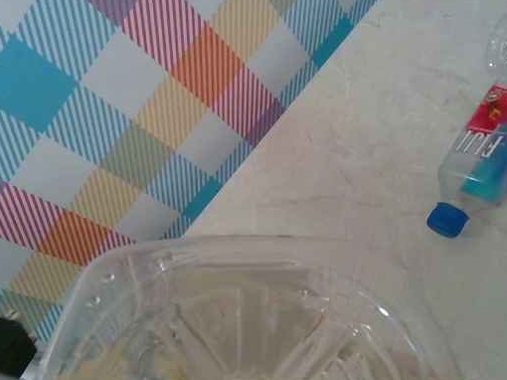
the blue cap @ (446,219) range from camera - 35.5 cm
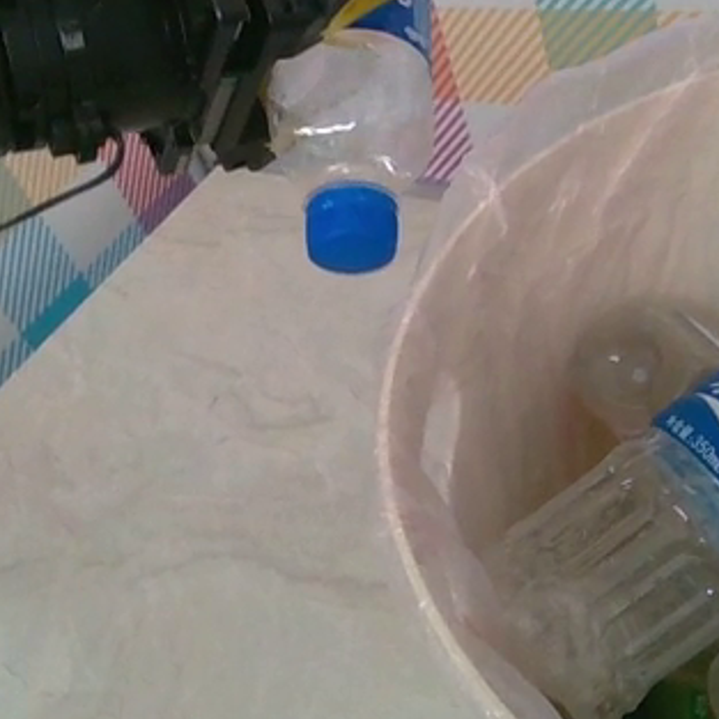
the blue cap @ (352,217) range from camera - 28.2 cm
